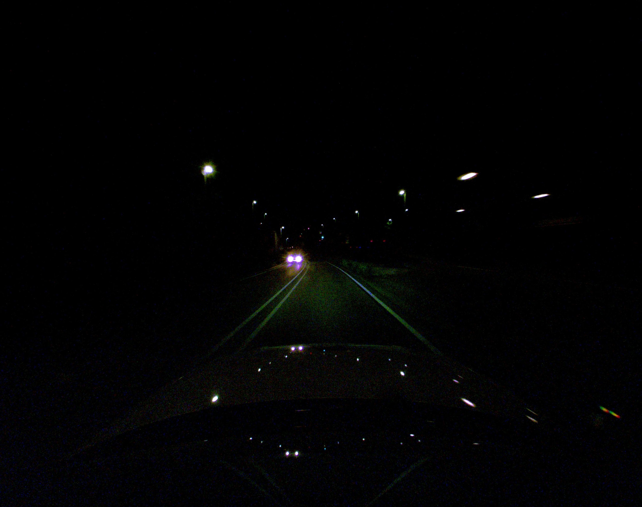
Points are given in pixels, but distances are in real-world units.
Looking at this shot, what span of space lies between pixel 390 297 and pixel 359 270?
30.7ft

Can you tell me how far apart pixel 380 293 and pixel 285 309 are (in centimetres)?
386

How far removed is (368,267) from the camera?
1527 cm

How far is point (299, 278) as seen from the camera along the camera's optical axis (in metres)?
14.4

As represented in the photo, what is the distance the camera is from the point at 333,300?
764 cm

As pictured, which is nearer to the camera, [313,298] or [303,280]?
[313,298]

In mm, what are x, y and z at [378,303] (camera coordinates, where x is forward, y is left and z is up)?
(7040, -1549, -1498)

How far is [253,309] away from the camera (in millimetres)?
6662

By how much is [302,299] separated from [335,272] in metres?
10.9

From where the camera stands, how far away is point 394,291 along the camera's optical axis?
817 cm

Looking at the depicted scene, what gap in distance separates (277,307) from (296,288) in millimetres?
3689

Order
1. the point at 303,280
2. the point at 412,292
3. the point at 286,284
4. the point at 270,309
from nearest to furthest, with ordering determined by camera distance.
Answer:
1. the point at 270,309
2. the point at 412,292
3. the point at 286,284
4. the point at 303,280

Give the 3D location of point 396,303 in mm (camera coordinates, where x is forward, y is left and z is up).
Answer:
(7012, -2082, -1468)

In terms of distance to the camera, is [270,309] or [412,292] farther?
[412,292]

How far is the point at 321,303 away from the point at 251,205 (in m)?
45.9

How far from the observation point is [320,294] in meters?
8.75

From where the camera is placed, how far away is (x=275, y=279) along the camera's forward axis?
47.0 feet

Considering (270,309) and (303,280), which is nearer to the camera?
(270,309)

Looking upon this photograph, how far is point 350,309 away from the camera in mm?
6405

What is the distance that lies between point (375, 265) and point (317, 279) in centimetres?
361

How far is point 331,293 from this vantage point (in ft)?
29.1

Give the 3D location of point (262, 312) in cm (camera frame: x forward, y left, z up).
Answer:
(632, 166, -156)

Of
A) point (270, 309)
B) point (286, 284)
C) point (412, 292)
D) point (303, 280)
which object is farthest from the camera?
point (303, 280)
